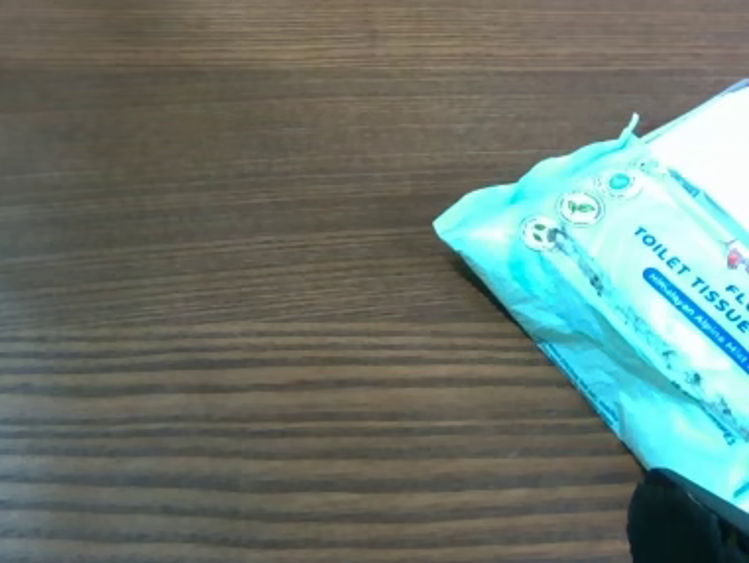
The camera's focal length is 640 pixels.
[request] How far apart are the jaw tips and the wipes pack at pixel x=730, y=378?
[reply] Approximately 14.2 cm
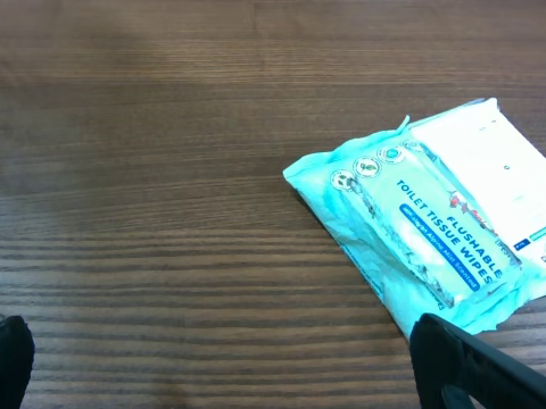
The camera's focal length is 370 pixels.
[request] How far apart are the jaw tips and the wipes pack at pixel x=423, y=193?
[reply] Approximately 14.4 cm
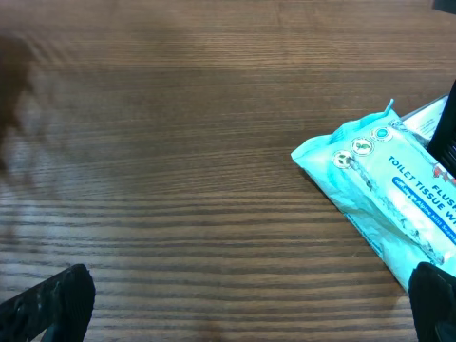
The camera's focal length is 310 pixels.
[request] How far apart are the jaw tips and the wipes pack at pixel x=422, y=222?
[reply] Approximately 12.2 cm
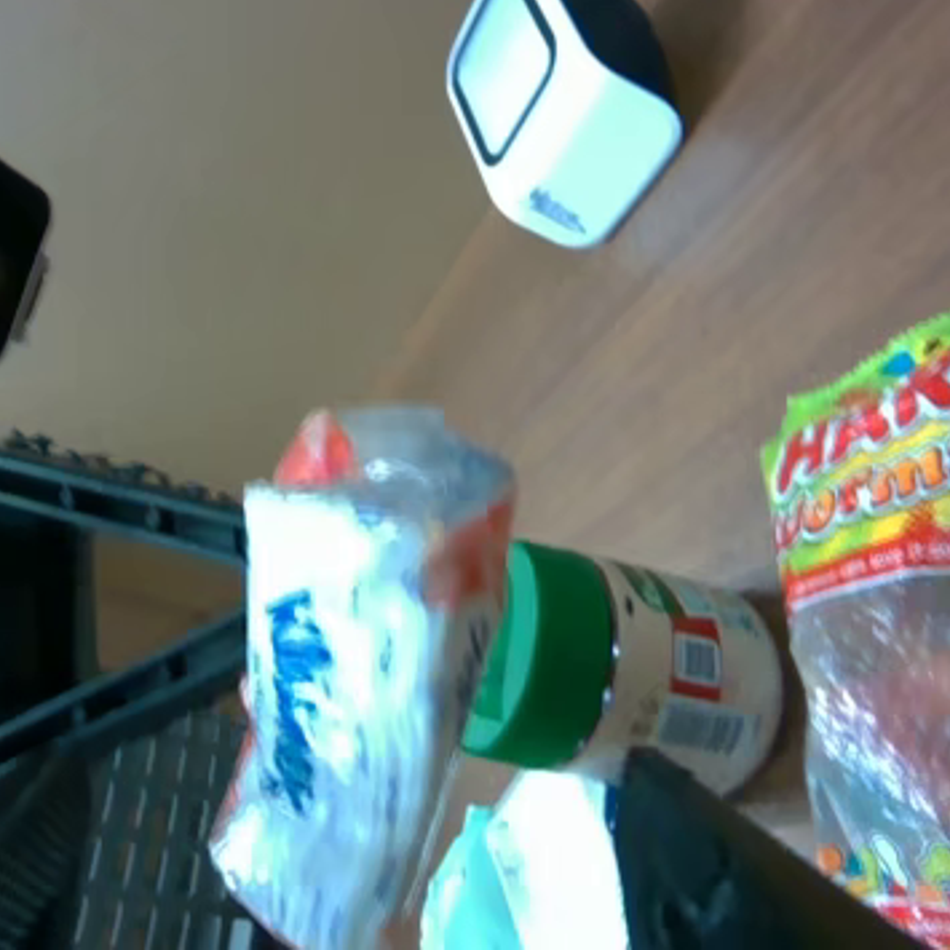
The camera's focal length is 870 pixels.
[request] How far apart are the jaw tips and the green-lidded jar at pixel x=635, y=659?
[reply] Approximately 16.0 cm
